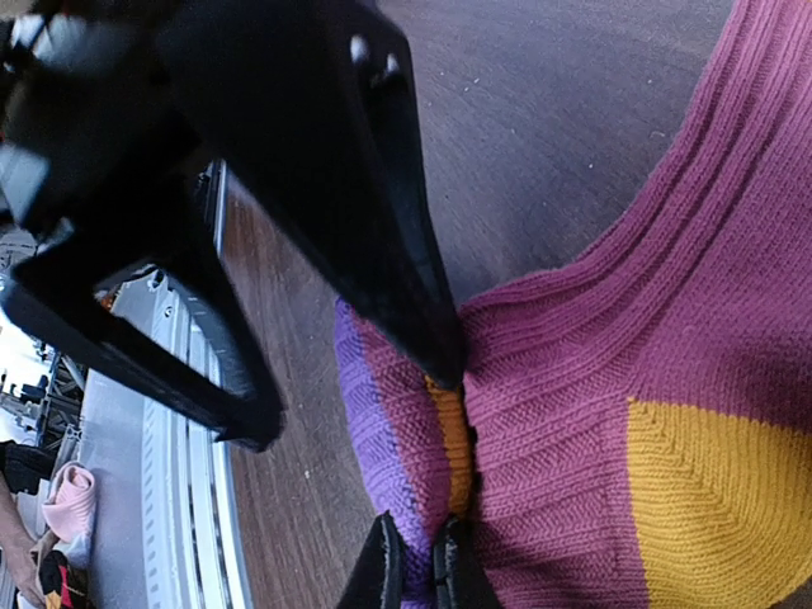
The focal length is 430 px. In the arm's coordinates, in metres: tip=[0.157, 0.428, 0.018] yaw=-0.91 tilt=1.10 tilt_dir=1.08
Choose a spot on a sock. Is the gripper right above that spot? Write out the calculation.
Sock: at (638, 377)
Going straight down, the gripper lands at: (429, 532)
Gap right in the picture ~ 0.055 m
Gap up in the picture ~ 0.024 m
Picture right, in the arm's axes = (cos(yaw), sin(yaw)) = (cos(-0.91), sin(-0.91)) = (0.614, -0.790)
Picture up, in the arm's axes = (-sin(yaw), cos(yaw)) = (0.790, 0.614)
Move = gap right * picture right + gap up * picture up = 0.055 * (0.614, -0.790) + 0.024 * (0.790, 0.614) = (0.053, -0.029) m
New position = tip + move = (0.157, 0.428) + (0.053, -0.029) = (0.210, 0.399) m
Length of the move = sqrt(0.053**2 + (-0.029)**2) = 0.060 m
Lined up (within 0.02 m)? 0.060 >= 0.02, so no
